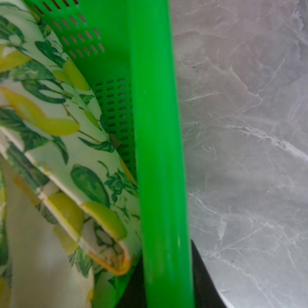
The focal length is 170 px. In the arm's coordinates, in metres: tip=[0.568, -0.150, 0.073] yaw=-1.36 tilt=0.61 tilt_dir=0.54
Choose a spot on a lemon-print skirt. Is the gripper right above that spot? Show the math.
Lemon-print skirt: pixel (9, 133)
Where the gripper would land: (182, 221)
Gap right in the image ≈ -0.058 m
Gap up in the image ≈ 0.055 m
Image right, in the arm's axes = (cos(yaw), sin(yaw)) = (cos(-1.36), sin(-1.36)) = (0.209, -0.978)
Image up, in the arm's axes = (-sin(yaw), cos(yaw)) = (0.978, 0.209)
Move = gap right × image right + gap up × image up = -0.058 × (0.209, -0.978) + 0.055 × (0.978, 0.209) = (0.042, 0.068) m
New position = tip + move = (0.568, -0.150) + (0.042, 0.068) = (0.610, -0.082) m
Length of the move = √(0.042² + 0.068²) = 0.080 m
Lined up (within 0.02 m)? 0.080 ≥ 0.02, so no
